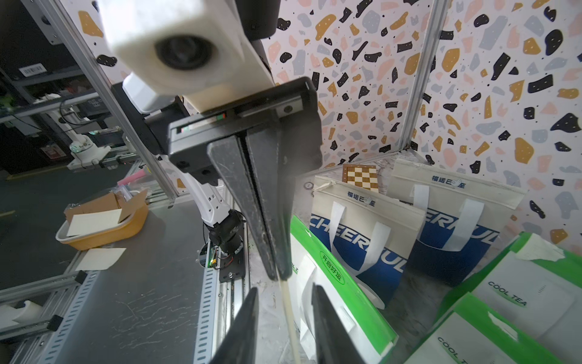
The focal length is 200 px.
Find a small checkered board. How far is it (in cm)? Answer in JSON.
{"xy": [360, 175], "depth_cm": 74.3}
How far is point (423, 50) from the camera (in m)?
0.69
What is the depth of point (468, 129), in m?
0.63
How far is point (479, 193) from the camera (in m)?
0.36
